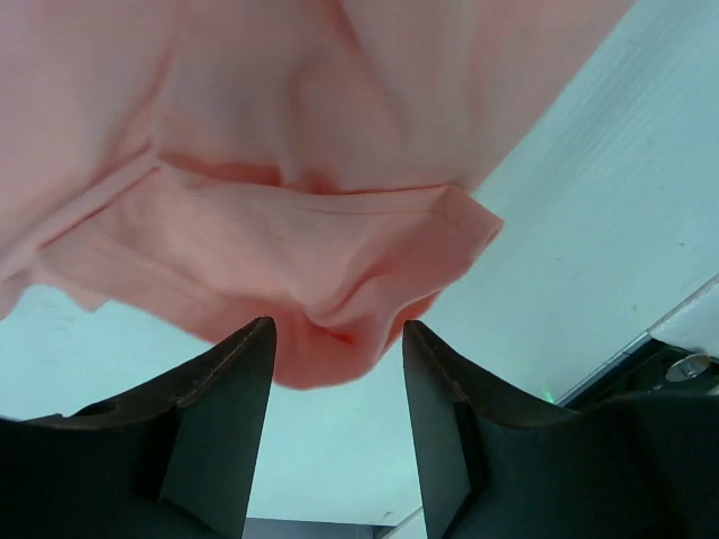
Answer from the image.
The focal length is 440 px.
What's the depth to the point at (185, 119)? In centimetres, please. Format: JSON
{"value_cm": 15.7}

i need the depth for the point at (27, 188)
In centimetres, please. Format: JSON
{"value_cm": 17.0}

Find the real distance, not the image one, between the point at (457, 402) and the point at (81, 65). In centimetres, please. Format: JSON
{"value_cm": 15.7}

Between the point at (81, 65) and the point at (620, 211), which is at greater depth? Format: JSON
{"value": "point at (620, 211)"}

From where the camera is, is the point at (132, 136) the more distant one compared to the point at (367, 410)? Format: JSON
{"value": false}

